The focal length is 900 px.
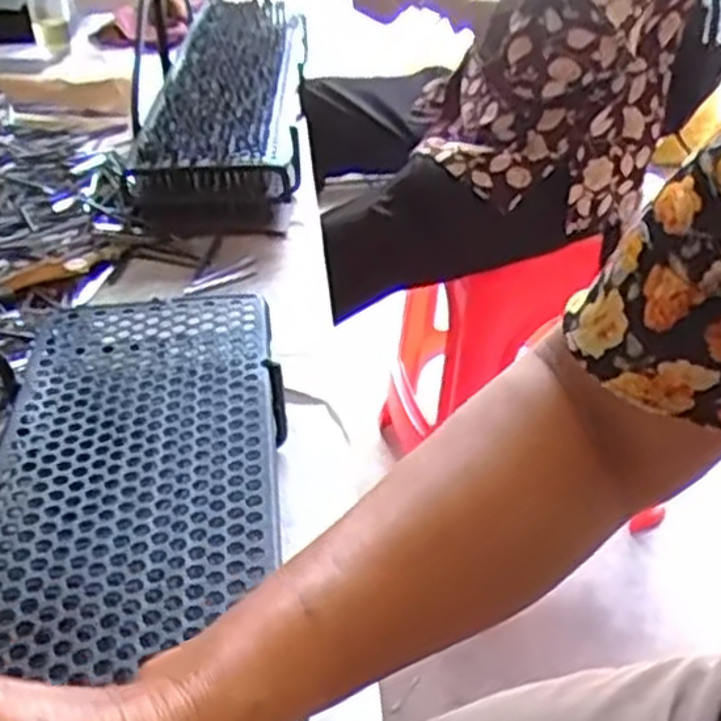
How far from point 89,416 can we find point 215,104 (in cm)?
49.4

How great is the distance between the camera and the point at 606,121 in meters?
1.04

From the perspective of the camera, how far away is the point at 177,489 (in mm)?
435

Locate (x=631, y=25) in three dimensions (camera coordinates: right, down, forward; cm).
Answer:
(27.3, -33.8, 93.9)

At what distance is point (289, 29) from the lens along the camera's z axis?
4.004 ft

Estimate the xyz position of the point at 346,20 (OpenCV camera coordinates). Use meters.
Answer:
(-0.021, -0.487, 1.310)

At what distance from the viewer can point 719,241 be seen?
295mm

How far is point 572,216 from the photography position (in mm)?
1074

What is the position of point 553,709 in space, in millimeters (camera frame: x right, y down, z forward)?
(100, 180, 458)

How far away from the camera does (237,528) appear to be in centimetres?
40.8

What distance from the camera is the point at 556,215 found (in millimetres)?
1070

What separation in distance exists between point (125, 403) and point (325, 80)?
0.90m

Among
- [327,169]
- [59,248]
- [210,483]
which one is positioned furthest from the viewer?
[327,169]

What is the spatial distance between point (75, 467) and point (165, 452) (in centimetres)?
4.6

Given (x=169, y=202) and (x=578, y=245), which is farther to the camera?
(x=578, y=245)

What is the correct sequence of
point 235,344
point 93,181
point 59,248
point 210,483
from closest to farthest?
point 210,483, point 235,344, point 59,248, point 93,181

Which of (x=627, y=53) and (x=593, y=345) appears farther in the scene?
(x=627, y=53)

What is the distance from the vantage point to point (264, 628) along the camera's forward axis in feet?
0.92

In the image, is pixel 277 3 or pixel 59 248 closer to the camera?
pixel 59 248

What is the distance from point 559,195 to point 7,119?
66.9 cm

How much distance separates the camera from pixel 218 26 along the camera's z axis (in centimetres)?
116.6

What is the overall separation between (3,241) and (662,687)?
26.01 inches

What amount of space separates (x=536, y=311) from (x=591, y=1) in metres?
0.40
